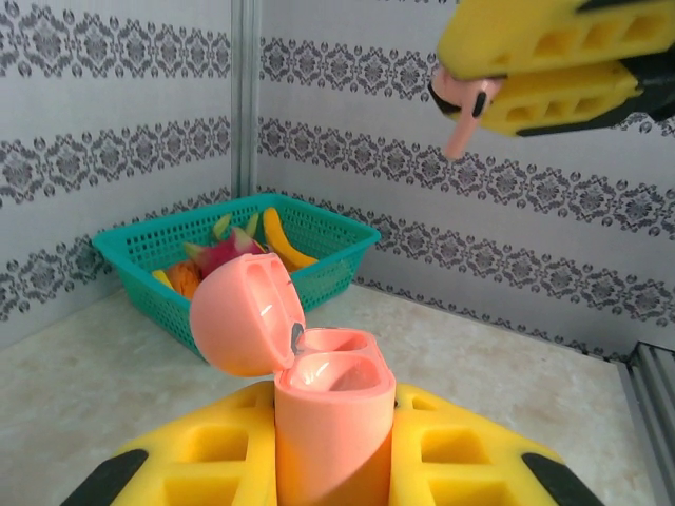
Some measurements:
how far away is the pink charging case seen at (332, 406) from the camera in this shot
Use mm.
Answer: That's 62 mm.
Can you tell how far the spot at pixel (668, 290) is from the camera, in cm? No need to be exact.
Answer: That's 59 cm.
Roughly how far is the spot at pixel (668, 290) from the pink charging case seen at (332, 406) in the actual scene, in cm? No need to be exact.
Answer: roughly 72 cm
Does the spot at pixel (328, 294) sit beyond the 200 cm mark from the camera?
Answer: Nope.
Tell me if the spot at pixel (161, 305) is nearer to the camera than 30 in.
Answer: Yep.
